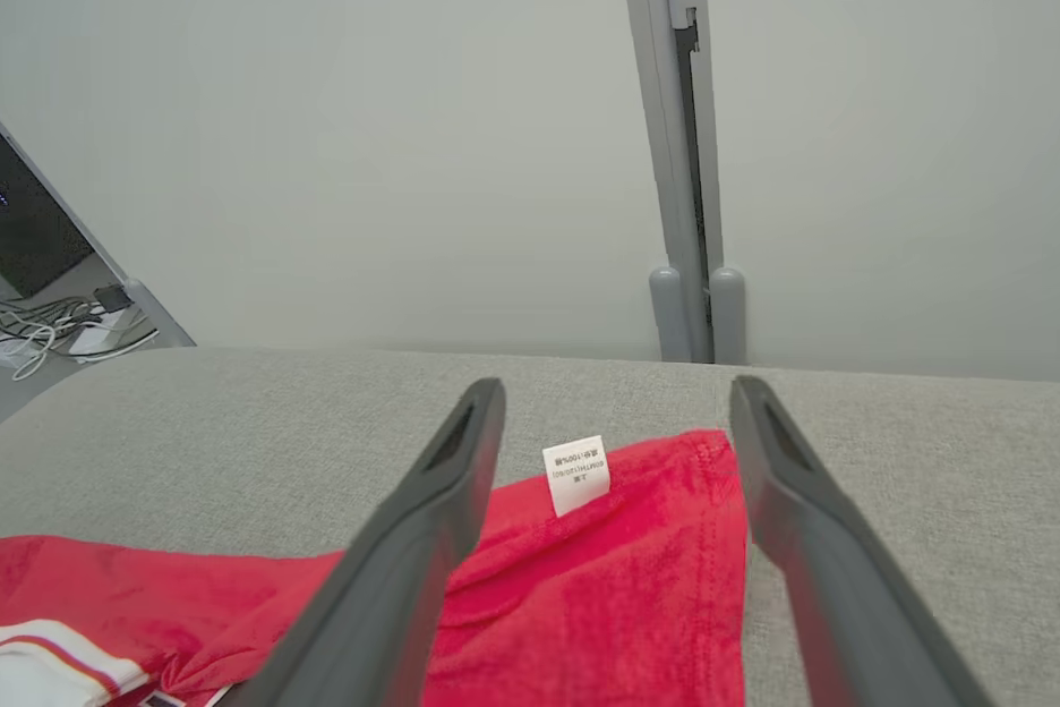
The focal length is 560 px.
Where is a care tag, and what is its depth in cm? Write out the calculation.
Position in the image: (578, 474)
Endpoints: (570, 442), (585, 503)
Size in the image = sqrt((585 - 570)^2 + (503 - 442)^2) = 63 px
True size: about 2.8 cm
Distance = focal length * true size / size in the image = 560 * 2.8 / 63 = 24.9 cm
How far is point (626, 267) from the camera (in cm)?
67.3
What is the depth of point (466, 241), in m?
0.71
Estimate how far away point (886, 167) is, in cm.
51.5
